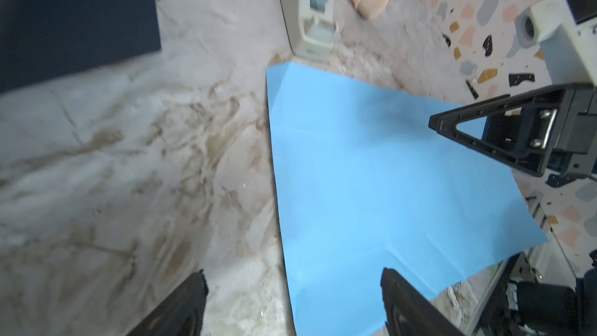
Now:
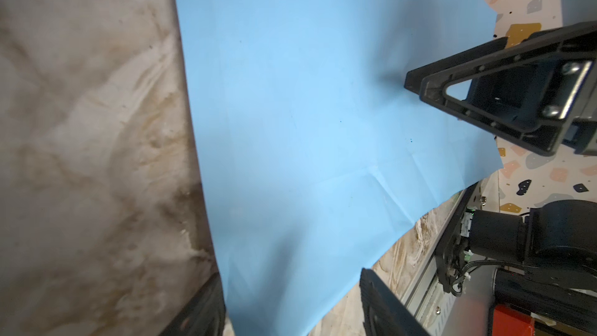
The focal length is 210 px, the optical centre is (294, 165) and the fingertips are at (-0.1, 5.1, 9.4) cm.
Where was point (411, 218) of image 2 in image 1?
[434, 288]
